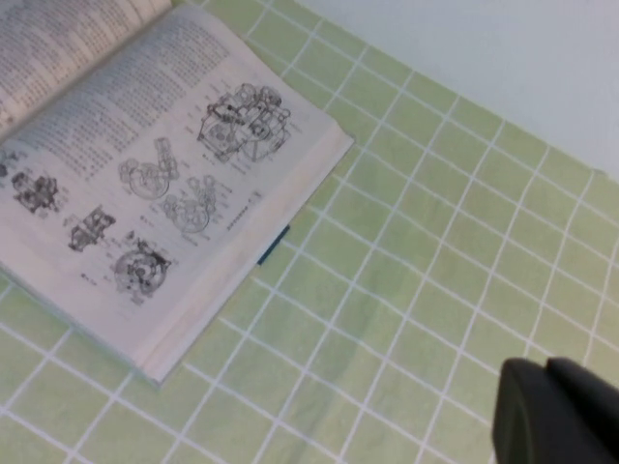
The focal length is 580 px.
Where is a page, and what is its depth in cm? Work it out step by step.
Pixel: (130, 184)
Edges: (60, 100), (226, 243)
Span in pixels = √((226 − 60)² + (243 − 100)²) = 219 px
Actual span ≈ 15.8 cm
Depth = focal length × actual span / span in pixels = 580 × 15.8 / 219 = 41.8 cm
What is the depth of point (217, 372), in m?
0.39
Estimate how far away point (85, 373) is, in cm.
36.8
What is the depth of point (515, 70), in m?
0.52
